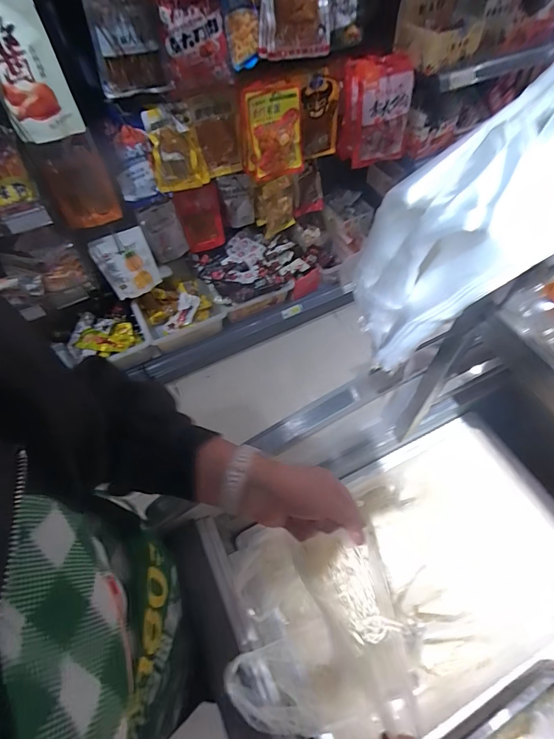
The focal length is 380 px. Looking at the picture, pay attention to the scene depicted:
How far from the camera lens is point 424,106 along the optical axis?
1.188 m

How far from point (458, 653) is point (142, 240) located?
1454 millimetres

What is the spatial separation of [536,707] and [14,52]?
5.215 feet

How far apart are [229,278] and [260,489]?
1251 millimetres

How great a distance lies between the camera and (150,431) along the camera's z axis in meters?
0.358

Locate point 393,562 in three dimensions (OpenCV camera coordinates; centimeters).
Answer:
(24.2, 40.1, 78.6)

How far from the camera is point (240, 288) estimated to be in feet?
4.847

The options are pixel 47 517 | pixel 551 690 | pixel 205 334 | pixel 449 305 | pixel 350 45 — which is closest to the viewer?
pixel 47 517

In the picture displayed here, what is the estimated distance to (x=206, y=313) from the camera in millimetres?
1564

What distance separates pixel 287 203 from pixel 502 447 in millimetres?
1112

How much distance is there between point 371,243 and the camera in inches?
14.67

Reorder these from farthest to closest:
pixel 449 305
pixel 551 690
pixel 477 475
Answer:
pixel 477 475 → pixel 551 690 → pixel 449 305

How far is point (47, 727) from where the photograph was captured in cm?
17.8

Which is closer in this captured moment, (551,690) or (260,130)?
(551,690)

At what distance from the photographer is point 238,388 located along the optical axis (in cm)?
171.4

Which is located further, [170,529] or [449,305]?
[170,529]

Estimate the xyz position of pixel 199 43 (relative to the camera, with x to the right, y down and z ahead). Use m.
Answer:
(-0.199, -0.836, 0.970)

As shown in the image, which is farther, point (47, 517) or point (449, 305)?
point (449, 305)

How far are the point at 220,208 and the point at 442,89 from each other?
2.689 feet

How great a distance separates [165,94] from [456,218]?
1.181 m

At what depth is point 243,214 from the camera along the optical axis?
1524mm

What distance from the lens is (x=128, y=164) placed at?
45.93 inches

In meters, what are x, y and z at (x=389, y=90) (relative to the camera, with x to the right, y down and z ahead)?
(0.332, -0.826, 1.120)
